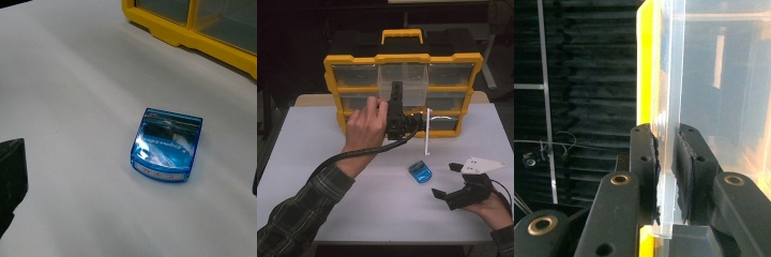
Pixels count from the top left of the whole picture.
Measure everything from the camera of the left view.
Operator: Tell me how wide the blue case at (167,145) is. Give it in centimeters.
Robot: 4.7 centimetres
